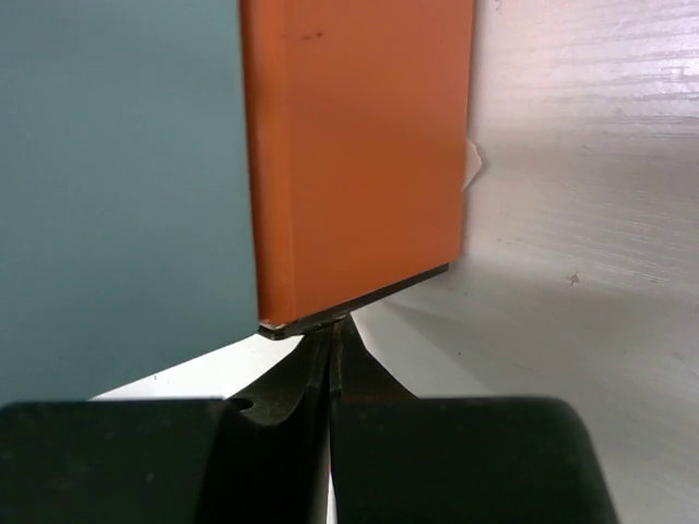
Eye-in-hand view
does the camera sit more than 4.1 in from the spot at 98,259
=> no
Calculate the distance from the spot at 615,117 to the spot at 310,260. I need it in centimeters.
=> I'd say 8.0 cm.
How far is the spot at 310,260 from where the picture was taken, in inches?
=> I'd estimate 3.2 in.
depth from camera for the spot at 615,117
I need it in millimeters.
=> That's 101 mm.
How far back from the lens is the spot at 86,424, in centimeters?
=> Its depth is about 3.3 cm.
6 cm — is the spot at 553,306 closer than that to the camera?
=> no
